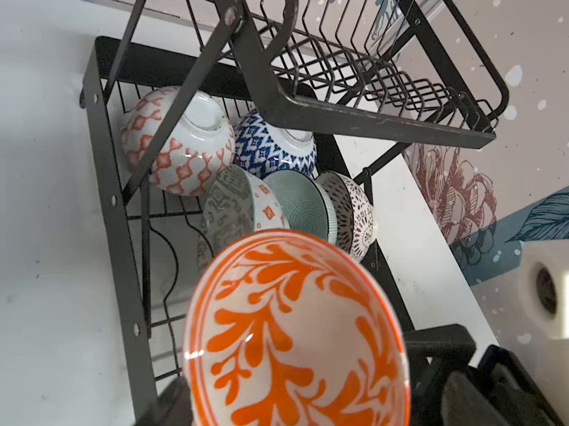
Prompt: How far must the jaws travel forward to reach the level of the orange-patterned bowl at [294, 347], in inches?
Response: 2.7 inches

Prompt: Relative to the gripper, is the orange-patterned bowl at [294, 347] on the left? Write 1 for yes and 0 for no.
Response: 1

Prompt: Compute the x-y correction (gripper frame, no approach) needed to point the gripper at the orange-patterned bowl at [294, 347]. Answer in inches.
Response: left by 0.4 inches, then down by 2.6 inches

